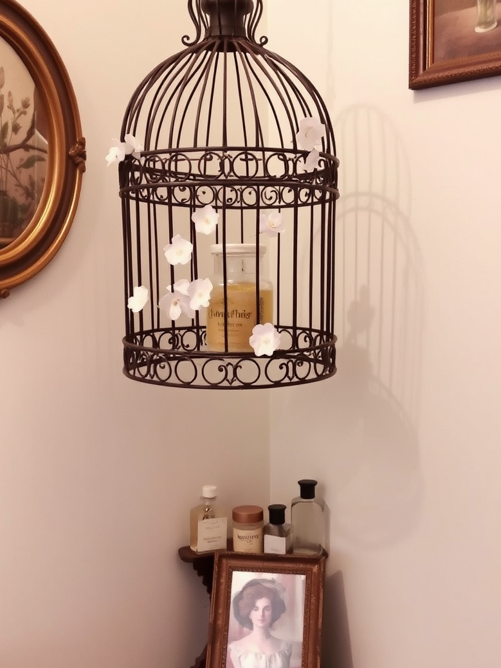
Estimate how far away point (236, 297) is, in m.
1.001
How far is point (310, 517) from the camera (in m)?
1.362
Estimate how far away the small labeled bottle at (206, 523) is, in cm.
133.9
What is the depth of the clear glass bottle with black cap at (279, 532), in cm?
132.4
